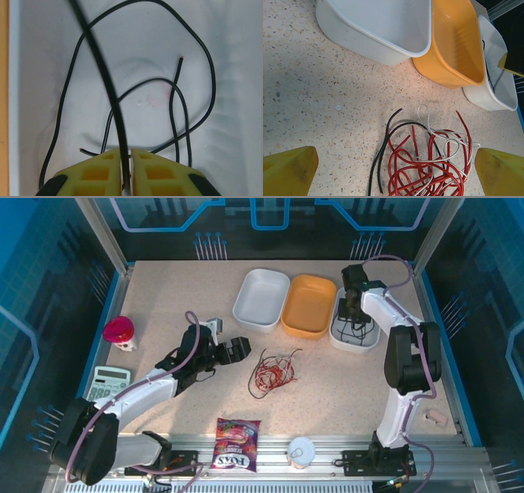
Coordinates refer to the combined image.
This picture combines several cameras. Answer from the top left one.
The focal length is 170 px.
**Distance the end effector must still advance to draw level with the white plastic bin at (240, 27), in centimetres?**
It's 7 centimetres.

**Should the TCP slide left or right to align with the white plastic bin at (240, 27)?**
Right, I think.

